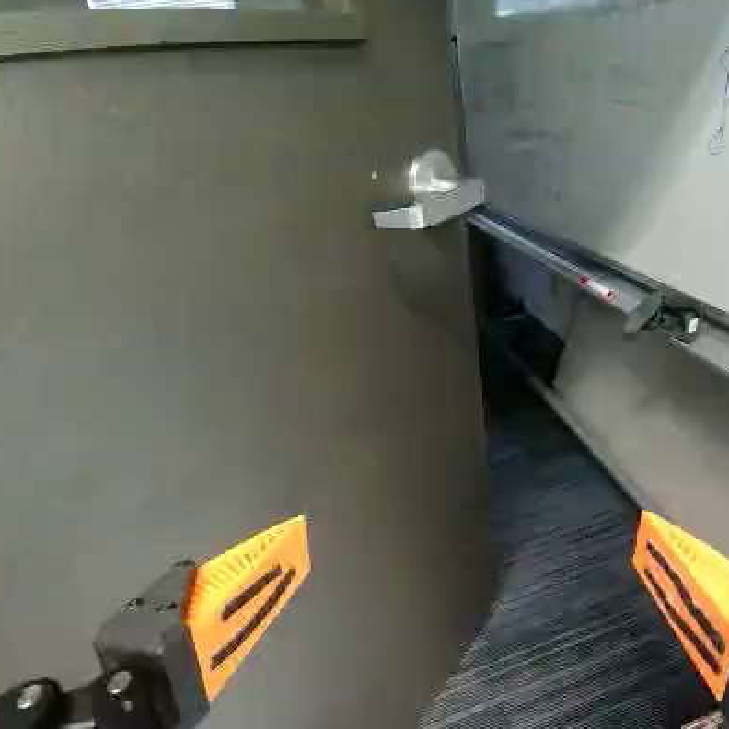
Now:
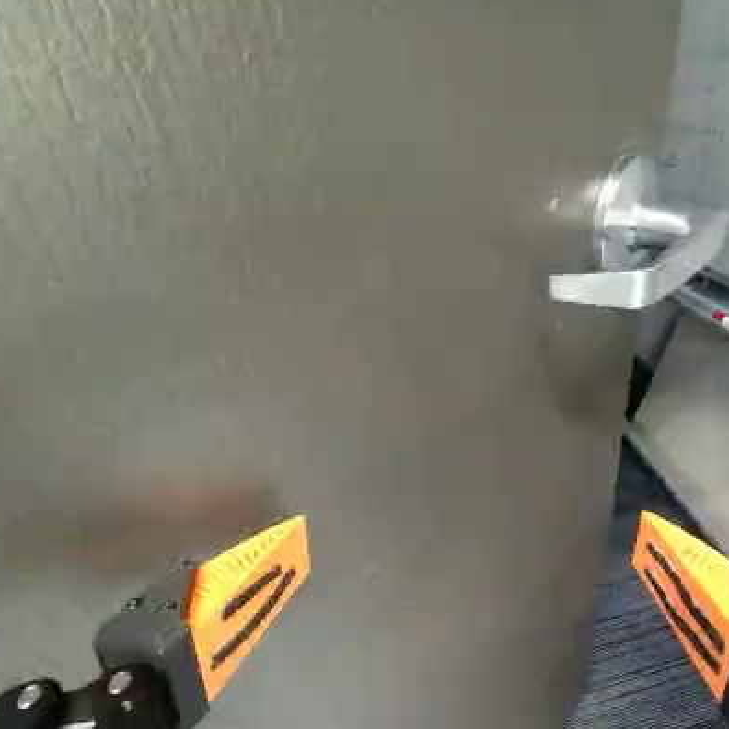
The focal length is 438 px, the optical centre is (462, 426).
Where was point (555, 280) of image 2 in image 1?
[376, 216]
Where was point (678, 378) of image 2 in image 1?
[579, 344]
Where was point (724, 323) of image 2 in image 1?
[587, 285]
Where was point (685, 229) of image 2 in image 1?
[459, 186]
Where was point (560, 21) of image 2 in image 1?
[356, 81]
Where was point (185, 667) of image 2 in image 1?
on the gripper
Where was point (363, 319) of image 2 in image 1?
[260, 222]
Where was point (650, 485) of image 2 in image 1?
[570, 440]
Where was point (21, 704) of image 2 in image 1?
on the gripper
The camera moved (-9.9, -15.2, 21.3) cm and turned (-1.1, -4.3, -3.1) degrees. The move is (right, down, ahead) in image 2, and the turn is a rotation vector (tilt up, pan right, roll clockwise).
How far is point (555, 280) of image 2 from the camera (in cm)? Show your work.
In image 1: (376, 216)
Lens distortion: small
Corrected for the turn = (376, 216) rotated by (1.1, 4.3, 3.1) degrees = (421, 204)
Shift in x = 421 - 555 = -134 px
Pixels from centre = 421 - 462 = -41 px
Depth = (focal length * move right - pixels from centre * move ahead) / shift = (438 * (-9.9) - (-41) * 21.3) / (-134) = (-4336.2 - (-873.3)) / (-134) = -3462.9 / (-134) = 25.8 cm
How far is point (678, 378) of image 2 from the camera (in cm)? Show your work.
In image 1: (579, 344)
Lens distortion: small
Corrected for the turn = (579, 344) rotated by (1.1, 4.3, 3.1) degrees = (620, 341)
Shift in x = 620 - 678 = -58 px
Pixels from centre = 620 - 462 = 158 px
Depth = (focal length * move right - pixels from centre * move ahead) / shift = (438 * (-9.9) - 158 * 21.3) / (-58) = (-4336.2 - 3365.4) / (-58) = -7701.6 / (-58) = 132.8 cm
